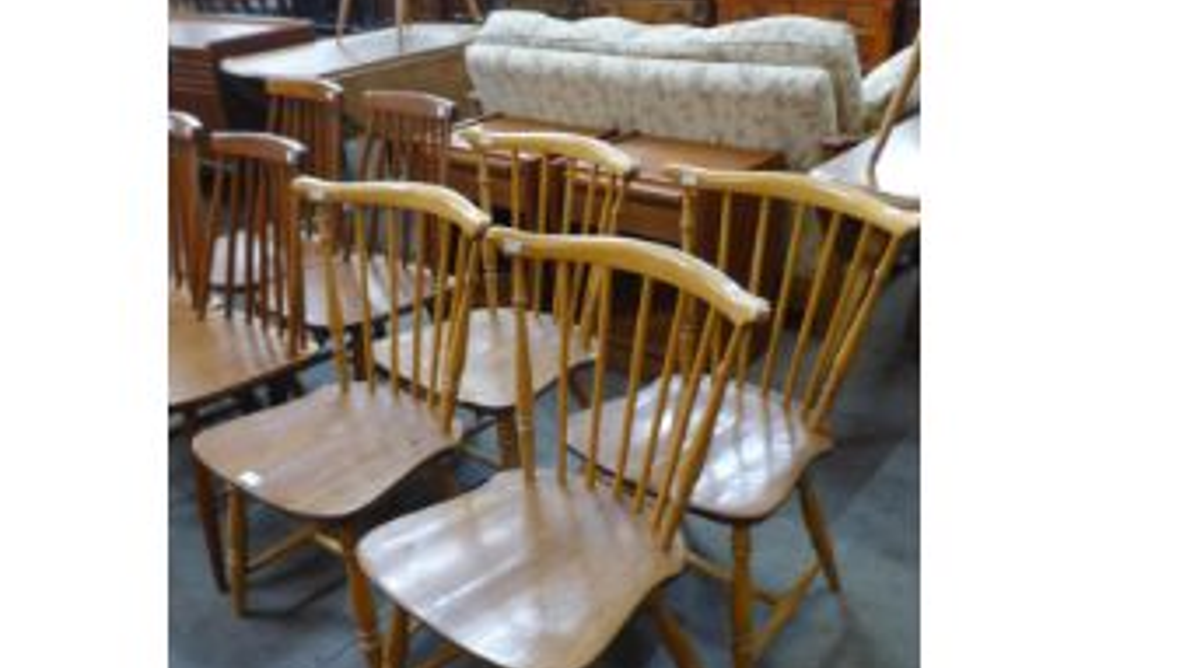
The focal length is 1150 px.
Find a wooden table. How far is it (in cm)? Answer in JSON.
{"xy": [369, 64], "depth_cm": 368.5}
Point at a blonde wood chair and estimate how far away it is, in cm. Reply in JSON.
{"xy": [568, 515], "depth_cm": 162.6}
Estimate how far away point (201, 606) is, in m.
2.07
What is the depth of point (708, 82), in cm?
250.2
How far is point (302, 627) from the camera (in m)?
2.01
